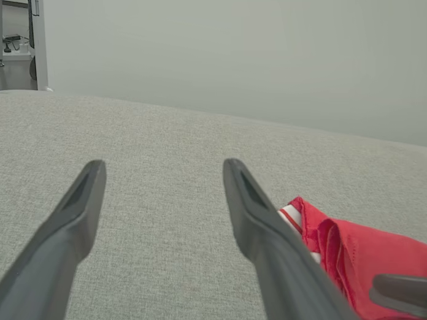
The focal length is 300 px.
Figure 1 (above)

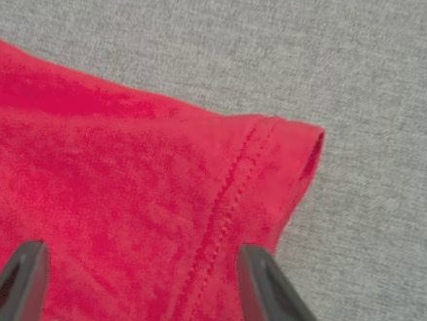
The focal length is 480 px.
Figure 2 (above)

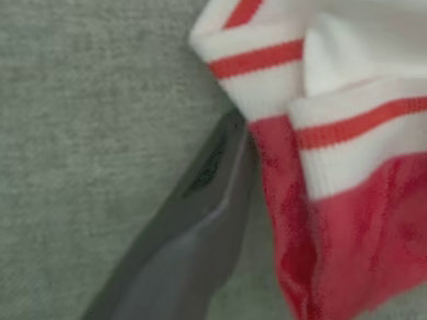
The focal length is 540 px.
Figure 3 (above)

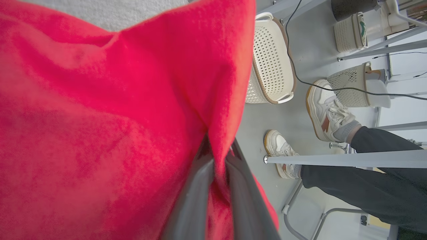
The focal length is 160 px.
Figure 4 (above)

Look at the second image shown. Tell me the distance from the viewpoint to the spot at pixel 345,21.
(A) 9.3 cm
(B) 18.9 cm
(B) 18.9 cm

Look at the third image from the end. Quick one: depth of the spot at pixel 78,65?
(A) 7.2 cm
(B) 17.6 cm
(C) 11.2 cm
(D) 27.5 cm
(B) 17.6 cm

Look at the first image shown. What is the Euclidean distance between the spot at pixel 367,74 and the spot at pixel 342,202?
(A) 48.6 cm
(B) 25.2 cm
(A) 48.6 cm

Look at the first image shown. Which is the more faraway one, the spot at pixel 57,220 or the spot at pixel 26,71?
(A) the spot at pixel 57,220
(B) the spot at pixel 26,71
(B) the spot at pixel 26,71

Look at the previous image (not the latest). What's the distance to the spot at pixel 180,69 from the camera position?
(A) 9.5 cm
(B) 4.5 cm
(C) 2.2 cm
(A) 9.5 cm

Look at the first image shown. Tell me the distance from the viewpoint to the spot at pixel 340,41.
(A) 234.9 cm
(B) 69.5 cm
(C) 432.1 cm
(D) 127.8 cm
(B) 69.5 cm

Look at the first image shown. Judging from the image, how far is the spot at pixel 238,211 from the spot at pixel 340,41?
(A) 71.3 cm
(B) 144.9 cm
(A) 71.3 cm

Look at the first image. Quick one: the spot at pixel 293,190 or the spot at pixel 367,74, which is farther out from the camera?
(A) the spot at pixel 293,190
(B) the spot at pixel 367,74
(B) the spot at pixel 367,74

